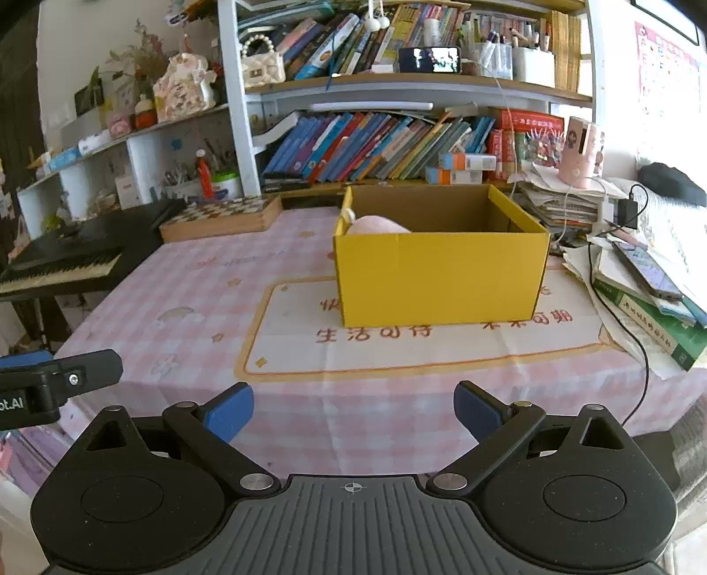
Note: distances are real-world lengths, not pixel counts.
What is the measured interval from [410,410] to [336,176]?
70.4 cm

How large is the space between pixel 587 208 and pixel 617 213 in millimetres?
76

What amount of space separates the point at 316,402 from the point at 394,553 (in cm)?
29.0

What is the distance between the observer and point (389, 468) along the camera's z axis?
0.383 m

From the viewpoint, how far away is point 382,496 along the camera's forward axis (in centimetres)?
5.0

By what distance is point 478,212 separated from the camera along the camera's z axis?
19.97 inches

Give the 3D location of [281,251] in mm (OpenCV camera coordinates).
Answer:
(-137, -100, 595)

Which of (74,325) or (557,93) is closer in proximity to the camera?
(557,93)

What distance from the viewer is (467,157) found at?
0.744m

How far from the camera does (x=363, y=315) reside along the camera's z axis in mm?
383

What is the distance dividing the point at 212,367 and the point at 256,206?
1.539 feet

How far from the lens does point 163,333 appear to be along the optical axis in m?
0.409

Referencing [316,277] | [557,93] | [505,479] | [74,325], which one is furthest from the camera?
[74,325]

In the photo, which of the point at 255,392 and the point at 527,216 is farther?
the point at 527,216

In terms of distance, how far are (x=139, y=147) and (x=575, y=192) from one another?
121.7 centimetres

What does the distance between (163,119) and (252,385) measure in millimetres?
837

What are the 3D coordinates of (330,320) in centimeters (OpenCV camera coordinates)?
(-3.1, 1.8, 40.9)

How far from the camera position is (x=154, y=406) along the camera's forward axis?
350 millimetres

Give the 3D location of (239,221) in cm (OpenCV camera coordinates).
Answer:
(-25.6, -18.7, 68.2)

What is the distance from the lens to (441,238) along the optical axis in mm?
320

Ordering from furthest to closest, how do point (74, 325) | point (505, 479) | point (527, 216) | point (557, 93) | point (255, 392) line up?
1. point (74, 325)
2. point (557, 93)
3. point (527, 216)
4. point (255, 392)
5. point (505, 479)

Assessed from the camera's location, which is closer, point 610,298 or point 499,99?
point 610,298

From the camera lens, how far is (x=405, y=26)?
0.603 meters
